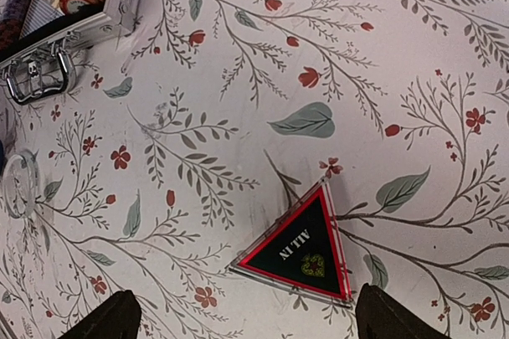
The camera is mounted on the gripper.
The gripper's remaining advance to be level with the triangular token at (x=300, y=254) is 42 mm.
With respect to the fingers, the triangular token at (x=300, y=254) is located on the right.
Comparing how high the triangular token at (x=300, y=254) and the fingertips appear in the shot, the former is higher.
